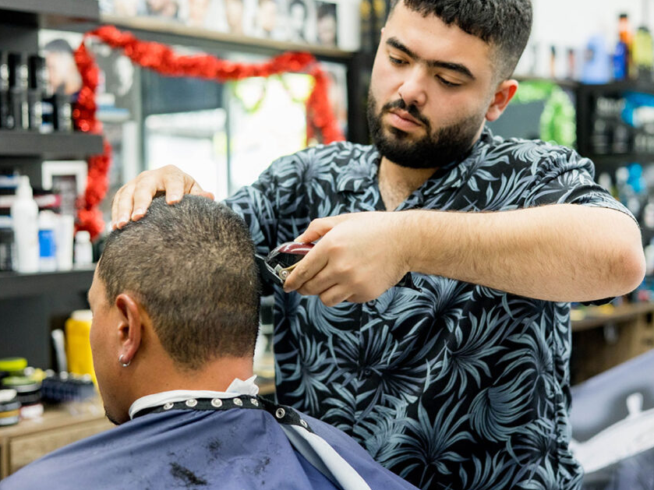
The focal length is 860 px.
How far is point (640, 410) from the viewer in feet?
10.1

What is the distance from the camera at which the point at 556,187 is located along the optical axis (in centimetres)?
148

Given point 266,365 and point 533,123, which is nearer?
point 266,365

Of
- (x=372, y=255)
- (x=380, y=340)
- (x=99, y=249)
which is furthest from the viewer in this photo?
(x=99, y=249)

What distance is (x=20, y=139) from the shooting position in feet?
8.66

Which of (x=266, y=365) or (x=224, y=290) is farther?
(x=266, y=365)

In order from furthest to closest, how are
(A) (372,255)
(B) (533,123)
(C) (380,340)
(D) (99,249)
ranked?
1. (B) (533,123)
2. (D) (99,249)
3. (C) (380,340)
4. (A) (372,255)

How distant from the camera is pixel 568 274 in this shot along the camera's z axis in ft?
4.28

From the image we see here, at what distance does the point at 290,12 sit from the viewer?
13.4ft

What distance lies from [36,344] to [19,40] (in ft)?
3.38

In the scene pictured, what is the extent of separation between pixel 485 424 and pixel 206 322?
55 cm

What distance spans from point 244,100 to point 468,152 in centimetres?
255

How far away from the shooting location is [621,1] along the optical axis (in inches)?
243

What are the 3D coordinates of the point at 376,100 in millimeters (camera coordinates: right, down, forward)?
(92, -270, 1609)

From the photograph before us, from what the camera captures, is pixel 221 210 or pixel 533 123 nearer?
pixel 221 210

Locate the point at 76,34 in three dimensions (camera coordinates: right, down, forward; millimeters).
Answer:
(-932, -781, 3210)

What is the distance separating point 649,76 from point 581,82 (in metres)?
0.46

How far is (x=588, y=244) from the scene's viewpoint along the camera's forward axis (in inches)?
50.9

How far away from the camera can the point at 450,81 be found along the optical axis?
155 centimetres

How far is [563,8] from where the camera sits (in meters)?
5.74

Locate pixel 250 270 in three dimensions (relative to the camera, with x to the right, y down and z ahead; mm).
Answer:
(-122, 41, 1374)

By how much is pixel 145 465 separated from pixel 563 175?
85cm

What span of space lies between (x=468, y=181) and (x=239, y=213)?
1.46 feet
